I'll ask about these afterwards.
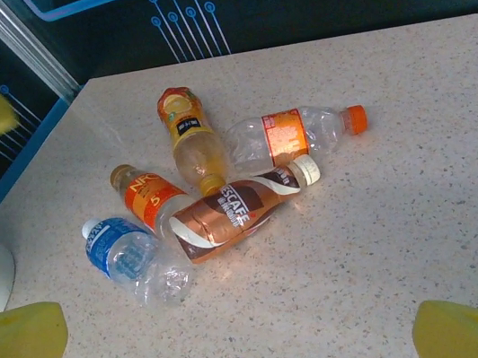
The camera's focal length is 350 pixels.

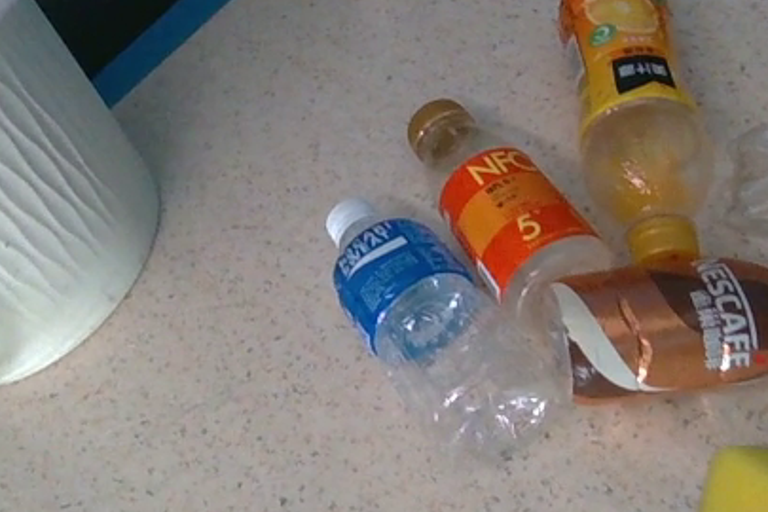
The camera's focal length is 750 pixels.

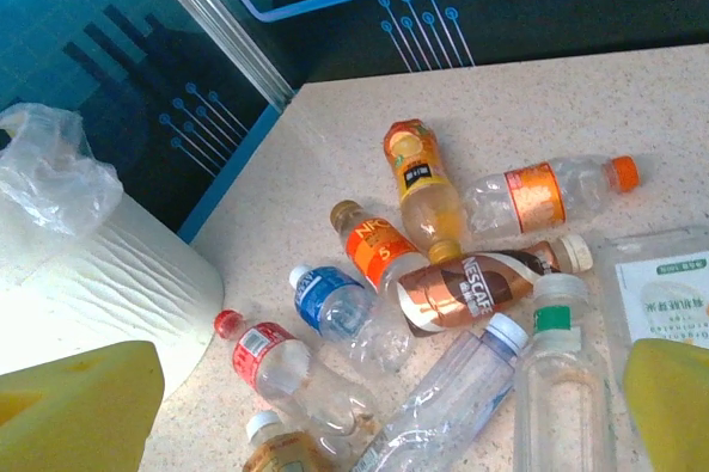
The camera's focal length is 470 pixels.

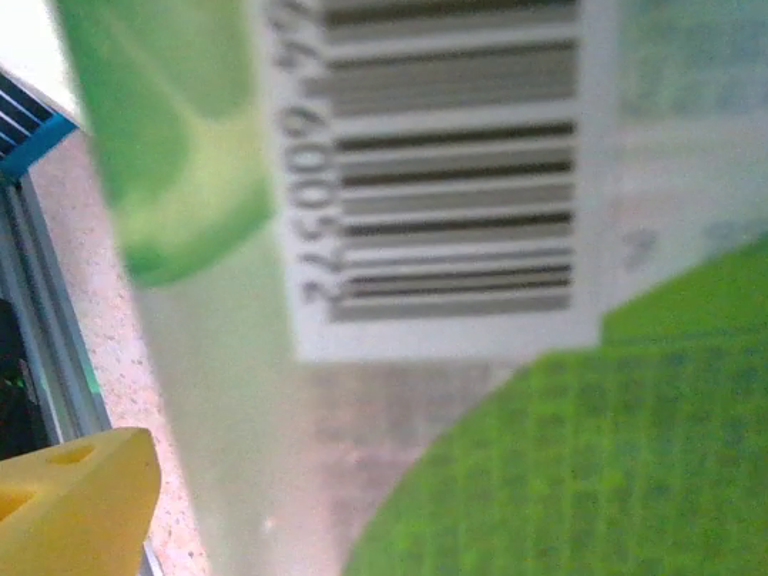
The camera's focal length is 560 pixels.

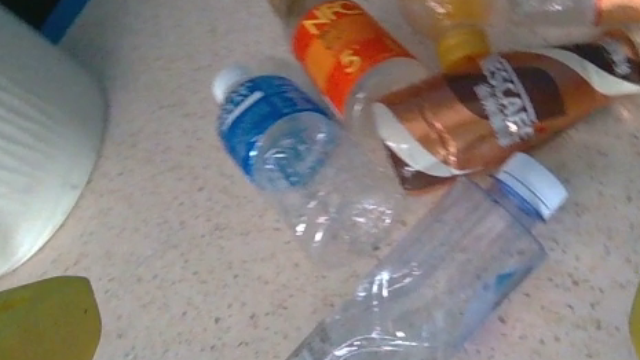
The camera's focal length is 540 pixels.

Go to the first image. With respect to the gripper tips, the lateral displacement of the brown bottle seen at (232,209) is 0.3 centimeters left.
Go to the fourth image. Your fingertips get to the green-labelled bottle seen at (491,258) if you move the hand 0.9 centimeters right, 4.9 centimeters up and 2.3 centimeters back.
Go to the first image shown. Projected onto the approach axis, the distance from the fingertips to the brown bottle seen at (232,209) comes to 23.0 centimeters.
